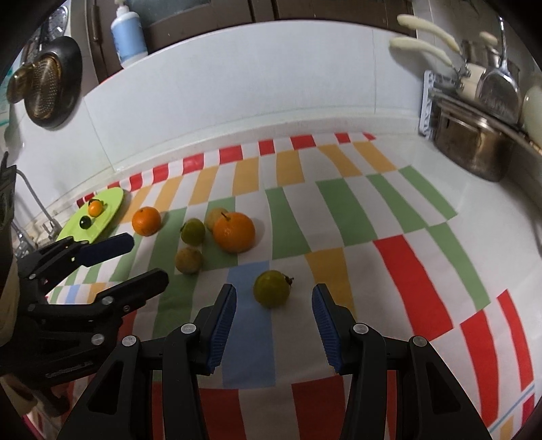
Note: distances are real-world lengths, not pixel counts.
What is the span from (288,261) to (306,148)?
24.0cm

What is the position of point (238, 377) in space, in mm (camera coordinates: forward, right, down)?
(122, -25, 103)

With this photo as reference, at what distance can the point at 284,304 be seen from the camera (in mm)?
160

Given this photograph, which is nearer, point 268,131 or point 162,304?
point 162,304

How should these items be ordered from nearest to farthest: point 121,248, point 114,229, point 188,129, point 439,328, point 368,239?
point 439,328
point 121,248
point 368,239
point 114,229
point 188,129

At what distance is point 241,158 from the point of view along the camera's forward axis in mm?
353

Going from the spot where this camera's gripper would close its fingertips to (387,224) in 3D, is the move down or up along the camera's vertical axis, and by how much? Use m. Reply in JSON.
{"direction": "up", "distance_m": 0.046}

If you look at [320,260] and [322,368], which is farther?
[320,260]

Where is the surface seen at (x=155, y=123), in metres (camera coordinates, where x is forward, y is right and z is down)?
(0.315, -0.229, -0.212)

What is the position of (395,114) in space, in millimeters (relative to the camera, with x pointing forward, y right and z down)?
(350, 267, -263)

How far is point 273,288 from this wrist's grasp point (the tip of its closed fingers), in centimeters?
2.0

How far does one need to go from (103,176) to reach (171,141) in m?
0.203

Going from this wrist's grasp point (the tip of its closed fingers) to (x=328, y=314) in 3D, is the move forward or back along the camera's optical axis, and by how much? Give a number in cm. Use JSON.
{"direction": "back", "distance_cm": 4.2}

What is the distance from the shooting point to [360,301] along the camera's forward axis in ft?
0.494

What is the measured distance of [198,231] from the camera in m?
0.210

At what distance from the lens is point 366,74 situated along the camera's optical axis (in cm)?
29.3

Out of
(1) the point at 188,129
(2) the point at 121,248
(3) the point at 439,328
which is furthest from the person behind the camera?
(1) the point at 188,129

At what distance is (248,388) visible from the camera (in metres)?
0.115

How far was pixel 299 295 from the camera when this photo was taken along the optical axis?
0.536 ft

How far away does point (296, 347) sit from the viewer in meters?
0.134

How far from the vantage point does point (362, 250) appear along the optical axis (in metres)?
0.185

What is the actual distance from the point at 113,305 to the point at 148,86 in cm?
38.0

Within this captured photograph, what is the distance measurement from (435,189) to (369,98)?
0.247 metres

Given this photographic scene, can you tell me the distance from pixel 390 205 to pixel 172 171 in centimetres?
37.3

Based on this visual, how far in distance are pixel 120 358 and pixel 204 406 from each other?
0.320 ft

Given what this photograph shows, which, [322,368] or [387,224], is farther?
[387,224]

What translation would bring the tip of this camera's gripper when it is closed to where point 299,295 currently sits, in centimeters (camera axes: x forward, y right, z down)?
(3.4, 1.9, 1.4)
